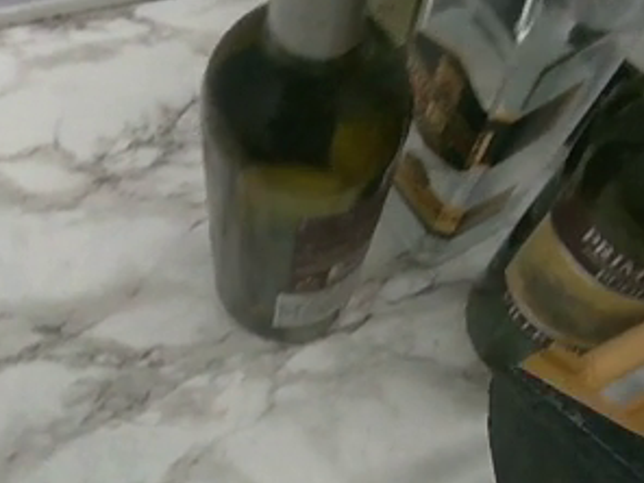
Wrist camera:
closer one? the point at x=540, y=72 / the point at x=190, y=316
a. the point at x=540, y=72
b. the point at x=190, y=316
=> a
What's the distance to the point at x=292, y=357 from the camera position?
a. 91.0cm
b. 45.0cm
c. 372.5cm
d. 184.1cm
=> b
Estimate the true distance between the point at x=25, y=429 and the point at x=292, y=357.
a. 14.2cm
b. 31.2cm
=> a
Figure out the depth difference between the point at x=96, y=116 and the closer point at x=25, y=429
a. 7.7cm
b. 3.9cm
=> a
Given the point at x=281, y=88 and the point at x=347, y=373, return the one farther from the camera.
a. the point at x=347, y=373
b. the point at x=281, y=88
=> a
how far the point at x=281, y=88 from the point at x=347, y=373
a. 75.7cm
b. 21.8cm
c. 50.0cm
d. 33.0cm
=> b
